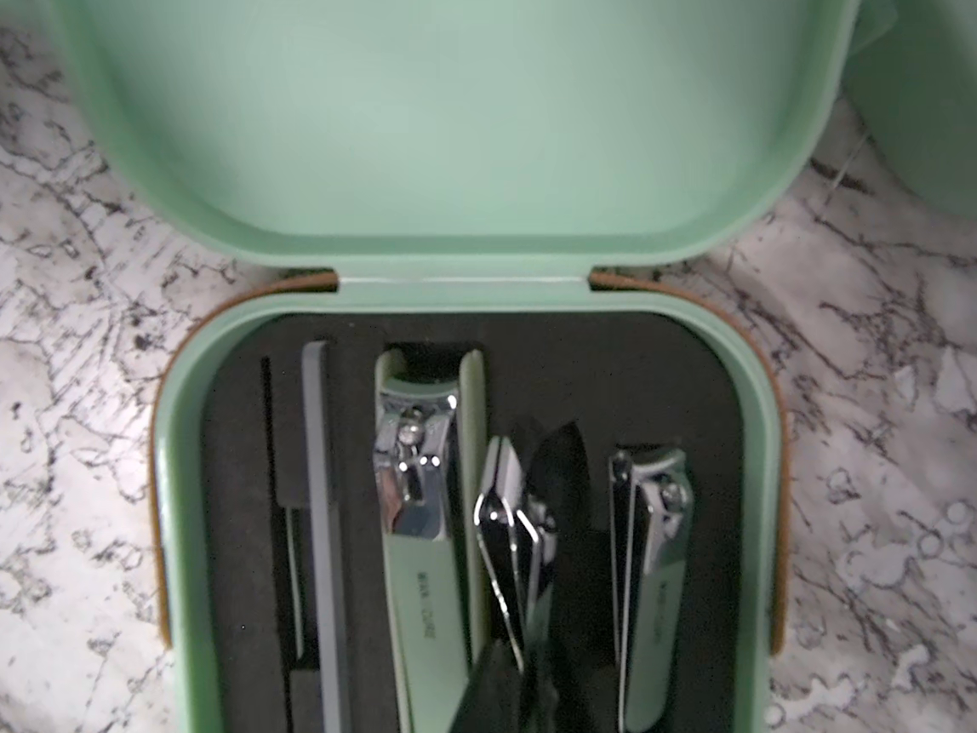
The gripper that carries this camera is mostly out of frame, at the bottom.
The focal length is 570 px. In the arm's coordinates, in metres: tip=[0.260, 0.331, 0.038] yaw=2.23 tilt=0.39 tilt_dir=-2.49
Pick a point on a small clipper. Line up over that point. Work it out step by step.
Small clipper: at (647, 566)
Spot straight below the gripper: (529, 684)
Gap right in the image ~ 0.020 m
Gap up in the image ~ 0.017 m
Image right, in the arm's axes = (cos(yaw), sin(yaw)) = (cos(2.23), sin(2.23)) = (-0.612, 0.790)
Image up, in the arm's axes = (-sin(yaw), cos(yaw)) = (-0.790, -0.612)
Move = gap right * image right + gap up * image up = 0.020 * (-0.612, 0.790) + 0.017 * (-0.790, -0.612) = (-0.026, 0.005) m
New position = tip + move = (0.260, 0.331) + (-0.026, 0.005) = (0.234, 0.336) m
Distance to move = sqrt((-0.026)**2 + 0.005**2) = 0.026 m
Lined up before moving (within 0.02 m)? 0.026 >= 0.02, so no
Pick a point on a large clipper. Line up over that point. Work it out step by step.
Large clipper: at (425, 550)
Spot straight below the gripper: (529, 684)
Gap right in the image ~ -0.019 m
Gap up in the image ~ 0.018 m
Image right, in the arm's axes = (cos(yaw), sin(yaw)) = (cos(2.23), sin(2.23)) = (-0.612, 0.790)
Image up, in the arm's axes = (-sin(yaw), cos(yaw)) = (-0.790, -0.612)
Move = gap right * image right + gap up * image up = -0.019 * (-0.612, 0.790) + 0.018 * (-0.790, -0.612) = (-0.003, -0.026) m
New position = tip + move = (0.260, 0.331) + (-0.003, -0.026) = (0.257, 0.305) m
Distance to move = sqrt((-0.003)**2 + (-0.026)**2) = 0.026 m
Lined up before moving (within 0.02 m)? 0.026 >= 0.02, so no
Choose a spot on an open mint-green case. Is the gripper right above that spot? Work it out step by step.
Open mint-green case: at (758, 566)
Spot straight below the gripper: (529, 684)
Gap right in the image ~ 0.040 m
Gap up in the image ~ 0.016 m
Image right, in the arm's axes = (cos(yaw), sin(yaw)) = (cos(2.23), sin(2.23)) = (-0.612, 0.790)
Image up, in the arm's axes = (-sin(yaw), cos(yaw)) = (-0.790, -0.612)
Move = gap right * image right + gap up * image up = 0.040 * (-0.612, 0.790) + 0.016 * (-0.790, -0.612) = (-0.037, 0.022) m
New position = tip + move = (0.260, 0.331) + (-0.037, 0.022) = (0.223, 0.353) m
Distance to move = sqrt((-0.037)**2 + 0.022**2) = 0.043 m
Lined up (within 0.02 m)? 0.043 >= 0.02, so no
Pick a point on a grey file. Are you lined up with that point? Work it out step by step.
Grey file: at (326, 566)
Spot straight below the gripper: (529, 684)
Gap right in the image ~ -0.038 m
Gap up in the image ~ 0.013 m
Image right, in the arm's axes = (cos(yaw), sin(yaw)) = (cos(2.23), sin(2.23)) = (-0.612, 0.790)
Image up, in the arm's axes = (-sin(yaw), cos(yaw)) = (-0.790, -0.612)
Move = gap right * image right + gap up * image up = -0.038 * (-0.612, 0.790) + 0.013 * (-0.790, -0.612) = (0.013, -0.038) m
New position = tip + move = (0.260, 0.331) + (0.013, -0.038) = (0.273, 0.293) m
Distance to move = sqrt(0.013**2 + (-0.038)**2) = 0.040 m
Lined up (within 0.02 m)? 0.040 >= 0.02, so no
